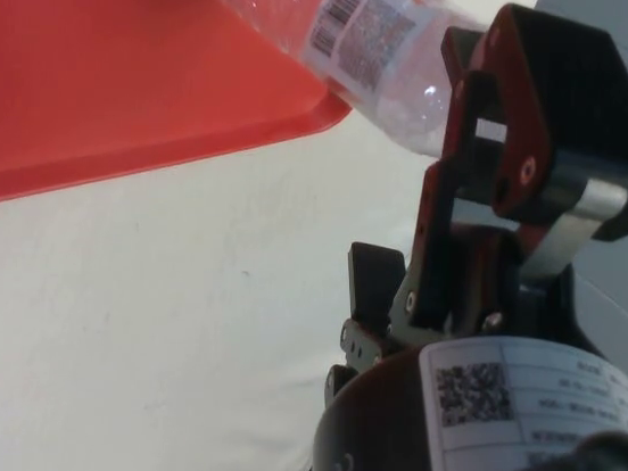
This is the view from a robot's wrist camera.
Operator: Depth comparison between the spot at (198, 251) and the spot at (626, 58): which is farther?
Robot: spot at (626, 58)
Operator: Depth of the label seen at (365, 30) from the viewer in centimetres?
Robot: 28.1
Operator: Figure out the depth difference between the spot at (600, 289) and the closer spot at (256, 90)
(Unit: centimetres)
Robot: 87.5
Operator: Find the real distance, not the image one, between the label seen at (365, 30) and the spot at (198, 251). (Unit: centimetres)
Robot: 29.6
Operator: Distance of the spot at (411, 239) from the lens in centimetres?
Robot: 78.4
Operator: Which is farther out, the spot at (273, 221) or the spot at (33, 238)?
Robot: spot at (273, 221)
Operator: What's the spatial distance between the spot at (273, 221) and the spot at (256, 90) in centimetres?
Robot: 14.5
